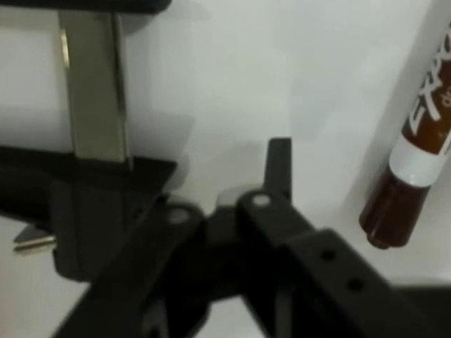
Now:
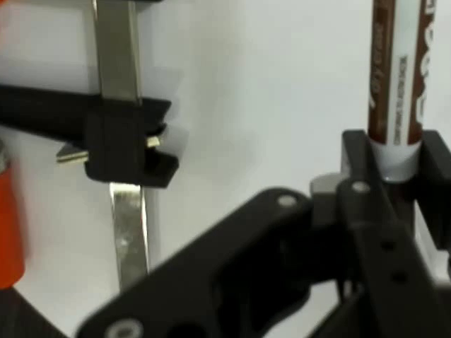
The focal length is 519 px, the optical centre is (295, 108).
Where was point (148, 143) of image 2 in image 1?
hidden
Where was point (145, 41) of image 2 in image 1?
[141, 75]
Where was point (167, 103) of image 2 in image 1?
[169, 165]
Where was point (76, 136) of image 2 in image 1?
[41, 214]
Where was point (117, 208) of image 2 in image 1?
hidden
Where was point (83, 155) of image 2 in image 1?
[50, 242]
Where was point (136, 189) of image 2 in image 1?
hidden
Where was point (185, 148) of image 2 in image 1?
hidden
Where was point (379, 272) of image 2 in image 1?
on the gripper
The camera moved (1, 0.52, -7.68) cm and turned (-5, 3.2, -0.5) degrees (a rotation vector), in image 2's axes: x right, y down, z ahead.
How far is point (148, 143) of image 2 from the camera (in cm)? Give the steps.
Same point in image 1: hidden, so can't triangulate
Depth by eye ≈ 24.5 cm
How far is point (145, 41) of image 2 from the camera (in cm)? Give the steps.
Same point in image 1: (141, 75)
Lens distortion: small
Corrected for the turn = (141, 75) rotated by (5, -3.2, 0.5) degrees = (108, 27)
Shift in x = 108 − 145 = -37 px
Pixels from centre = 108 − 295 = -187 px
Depth = (focal length × move right − pixels from centre × move ahead) / shift = (519 × 1 − (-187) × (-7.68)) / (-37) = (519 − 1436.16) / (-37) = -917.16 / (-37) = 24.8 cm
